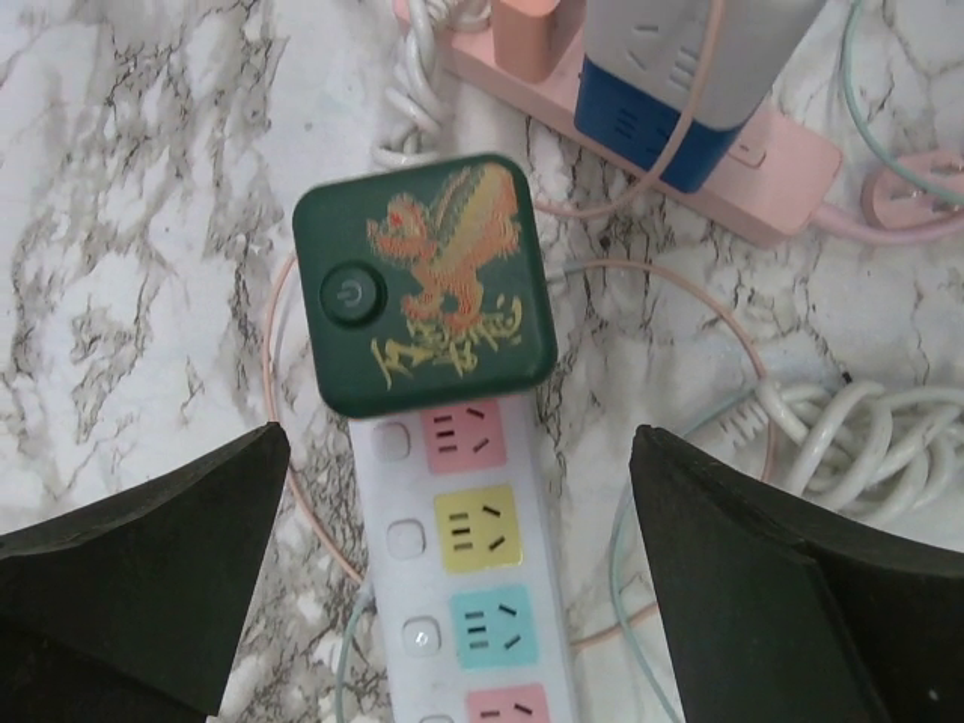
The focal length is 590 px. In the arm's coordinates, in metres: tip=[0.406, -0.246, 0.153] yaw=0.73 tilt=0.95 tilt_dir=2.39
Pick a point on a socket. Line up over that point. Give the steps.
Socket: at (493, 624)
Spot straight below the gripper: (499, 428)
Error right in the image ≈ -0.004 m
Error up in the image ≈ -0.081 m
Image right, in the arm's axes = (cos(yaw), sin(yaw)) = (cos(0.73), sin(0.73)) = (0.745, 0.667)
Image up, in the arm's axes = (-sin(yaw), cos(yaw)) = (-0.667, 0.745)
Move = error right · image right + error up · image up = -0.004 · (0.745, 0.667) + (-0.081) · (-0.667, 0.745) = (0.051, -0.063) m
Goal = tip + move = (0.406, -0.246) + (0.051, -0.063) = (0.457, -0.309) m
Length of the move = √(0.051² + (-0.063)²) = 0.081 m
Lined up already (within 0.02 m)? 0.081 ≥ 0.02, so no
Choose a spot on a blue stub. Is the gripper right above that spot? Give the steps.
Blue stub: at (621, 116)
Spot straight below the gripper: (499, 428)
Error right in the image ≈ 0.049 m
Error up in the image ≈ 0.116 m
Image right, in the arm's axes = (cos(yaw), sin(yaw)) = (cos(0.73), sin(0.73)) = (0.745, 0.667)
Image up, in the arm's axes = (-sin(yaw), cos(yaw)) = (-0.667, 0.745)
Move = error right · image right + error up · image up = 0.049 · (0.745, 0.667) + 0.116 · (-0.667, 0.745) = (-0.041, 0.119) m
Goal = tip + move = (0.406, -0.246) + (-0.041, 0.119) = (0.365, -0.127) m
Length of the move = √((-0.041)² + 0.119²) = 0.126 m
Lined up (within 0.02 m)? 0.126 ≥ 0.02, so no
